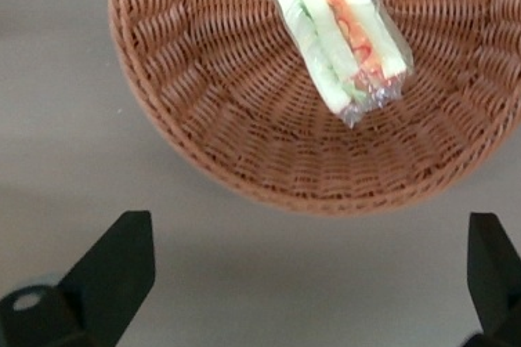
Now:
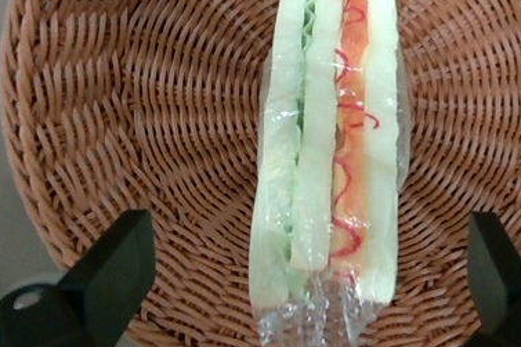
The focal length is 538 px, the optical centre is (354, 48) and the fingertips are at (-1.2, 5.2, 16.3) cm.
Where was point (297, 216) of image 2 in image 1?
[331, 57]
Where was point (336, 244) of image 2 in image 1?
[359, 58]
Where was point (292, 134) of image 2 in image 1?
[305, 21]
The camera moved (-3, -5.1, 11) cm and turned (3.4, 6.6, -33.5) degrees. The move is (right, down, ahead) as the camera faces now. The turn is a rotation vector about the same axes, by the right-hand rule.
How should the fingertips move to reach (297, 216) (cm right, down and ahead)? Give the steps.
Same point in image 1: (331, 57)
Lens distortion: small
With the camera's turn undone = (331, 57) rotated by (-3.4, -6.6, 33.5) degrees = (261, 55)
Parallax in y = 55 − 216 = -161 px
Pixels from centre = 55 − 48 = 7 px
Depth = (focal length × move down − pixels from centre × move ahead) ÷ parallax = (538 × (-5.1) − 7 × 11) ÷ (-161) = (-2743.8 − 77) ÷ (-161) = -2820.8 ÷ (-161) = 17.5 cm
Right of the camera = (x − centre x) × depth ÷ focal length = (297 − 354) × 17.5 ÷ 538 = -1.9 cm
Down from the camera = (y − centre y) × depth ÷ focal length = (216 − 48) × 17.5 ÷ 538 = 5.5 cm
Offset = (right, down, depth) − fingertips = (-1.9, 5.5, 17.5) − (-1.2, 5.2, 16.3) = (-0.7, 0.3, 1.2) cm
Between the fingers? maybe
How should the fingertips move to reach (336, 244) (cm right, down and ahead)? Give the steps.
Same point in image 1: (359, 58)
Lens distortion: small
With the camera's turn undone = (359, 58) rotated by (-3.4, -6.6, 33.5) degrees = (285, 72)
Parallax in y = 72 − 244 = -172 px
Pixels from centre = 72 − 48 = 24 px
Depth = (focal length × move down − pixels from centre × move ahead) ÷ parallax = (538 × (-5.1) − 24 × 11) ÷ (-172) = (-2743.8 − 264) ÷ (-172) = -3007.8 ÷ (-172) = 17.5 cm
Right of the camera = (x − centre x) × depth ÷ focal length = (336 − 354) × 17.5 ÷ 538 = -0.6 cm
Down from the camera = (y − centre y) × depth ÷ focal length = (244 − 48) × 17.5 ÷ 538 = 6.4 cm
Offset = (right, down, depth) − fingertips = (-0.6, 6.4, 17.5) − (-1.2, 5.2, 16.3) = (0.6, 1.2, 1.2) cm
Between the fingers? maybe
